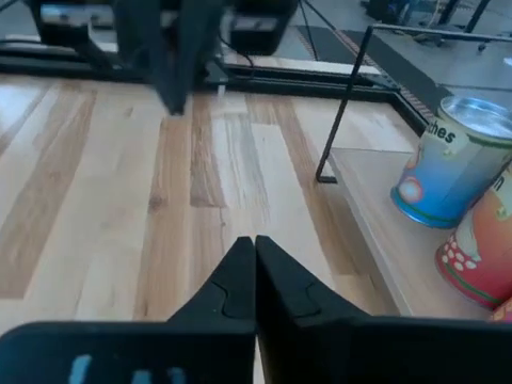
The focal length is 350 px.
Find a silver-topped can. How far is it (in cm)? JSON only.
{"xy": [478, 133], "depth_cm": 26.7}
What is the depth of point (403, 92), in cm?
63.6
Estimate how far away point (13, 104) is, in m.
0.519
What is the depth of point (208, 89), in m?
0.604
